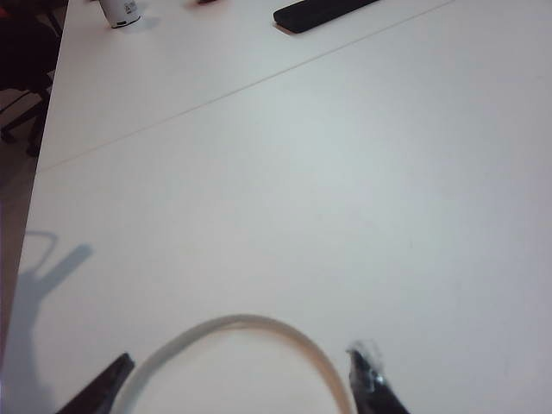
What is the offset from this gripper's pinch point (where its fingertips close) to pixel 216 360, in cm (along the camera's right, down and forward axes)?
(-2.4, 4.3, 10.8)

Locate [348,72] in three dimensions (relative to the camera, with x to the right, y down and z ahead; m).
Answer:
(0.069, -0.137, 0.402)

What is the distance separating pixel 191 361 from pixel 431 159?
0.203 metres

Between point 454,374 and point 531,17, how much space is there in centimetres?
38.6

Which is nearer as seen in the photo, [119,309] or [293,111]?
[119,309]

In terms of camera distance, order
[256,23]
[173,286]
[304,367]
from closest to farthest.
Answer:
1. [304,367]
2. [173,286]
3. [256,23]

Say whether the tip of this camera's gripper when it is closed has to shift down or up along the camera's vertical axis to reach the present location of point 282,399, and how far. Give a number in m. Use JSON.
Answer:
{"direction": "down", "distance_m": 0.051}

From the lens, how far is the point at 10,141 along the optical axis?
2.333 meters

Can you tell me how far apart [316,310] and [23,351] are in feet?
0.593

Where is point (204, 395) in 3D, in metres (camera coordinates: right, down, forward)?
(-0.037, 0.092, 0.191)

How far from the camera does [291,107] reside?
377mm

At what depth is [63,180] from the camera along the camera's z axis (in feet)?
1.239

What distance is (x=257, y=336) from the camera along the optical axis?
0.206 meters

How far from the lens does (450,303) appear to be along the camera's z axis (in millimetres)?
196

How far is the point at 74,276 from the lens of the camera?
0.276 m

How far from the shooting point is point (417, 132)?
0.302 metres

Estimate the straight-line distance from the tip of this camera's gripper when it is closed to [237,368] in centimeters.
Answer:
11.1

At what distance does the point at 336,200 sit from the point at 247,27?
0.412 meters

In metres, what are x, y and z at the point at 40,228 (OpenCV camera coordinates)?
(-0.200, 0.019, 0.329)

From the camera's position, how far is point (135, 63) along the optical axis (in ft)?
1.903

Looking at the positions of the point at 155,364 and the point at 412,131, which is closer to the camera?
the point at 155,364

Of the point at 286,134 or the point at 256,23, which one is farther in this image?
the point at 256,23

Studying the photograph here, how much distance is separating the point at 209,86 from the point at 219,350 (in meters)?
0.334

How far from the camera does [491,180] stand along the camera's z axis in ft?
0.815

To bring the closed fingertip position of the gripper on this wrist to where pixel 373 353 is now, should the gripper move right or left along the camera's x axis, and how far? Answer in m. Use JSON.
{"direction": "right", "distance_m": 0.053}

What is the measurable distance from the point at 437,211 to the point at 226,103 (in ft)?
0.843

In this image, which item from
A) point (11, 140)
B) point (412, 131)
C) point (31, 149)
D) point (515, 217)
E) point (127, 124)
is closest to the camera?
point (515, 217)
